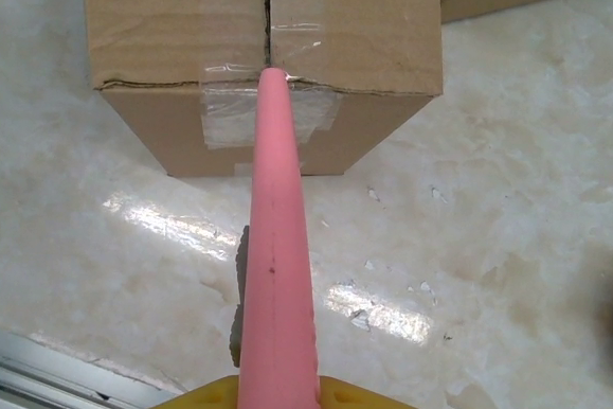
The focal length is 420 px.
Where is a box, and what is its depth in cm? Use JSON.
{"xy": [181, 51], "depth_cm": 15.0}
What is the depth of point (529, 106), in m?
0.337
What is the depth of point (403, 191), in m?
0.325
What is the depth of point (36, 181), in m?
0.303
